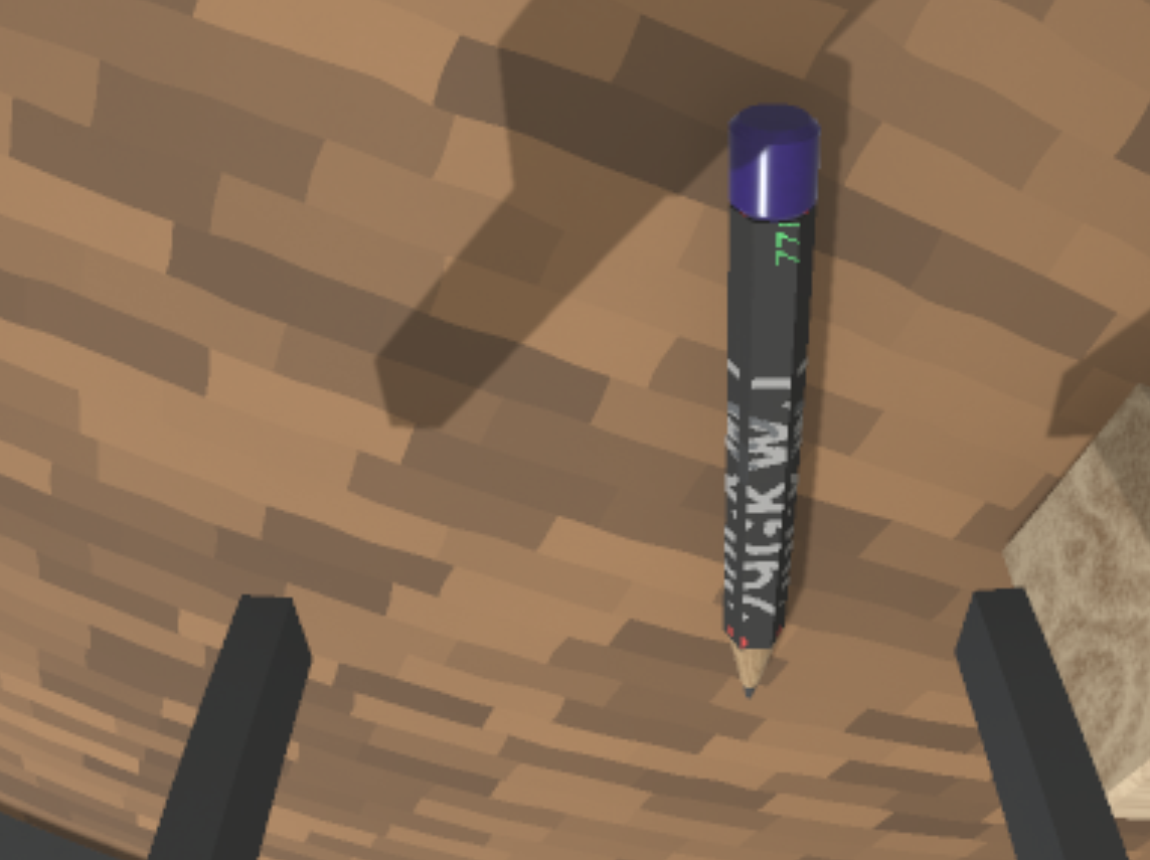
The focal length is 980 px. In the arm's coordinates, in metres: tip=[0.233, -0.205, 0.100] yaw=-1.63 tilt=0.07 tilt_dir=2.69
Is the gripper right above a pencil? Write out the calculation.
Pencil: at (765, 366)
Going straight down, the gripper lands at: (636, 490)
Gap right in the image ≈ 0.015 m
Gap up in the image ≈ 0.028 m
Image right, in the arm's axes = (cos(yaw), sin(yaw)) = (cos(-1.63), sin(-1.63)) = (-0.059, -0.998)
Image up, in the arm's axes = (-sin(yaw), cos(yaw)) = (0.998, -0.059)
Move = gap right × image right + gap up × image up = 0.015 × (-0.059, -0.998) + 0.028 × (0.998, -0.059) = (0.027, -0.017) m
Goal = tip + move = (0.233, -0.205) + (0.027, -0.017) = (0.260, -0.222) m
Length of the move = √(0.027² + (-0.017)²) = 0.032 m
Lined up (within 0.02 m)? 0.032 ≥ 0.02, so no
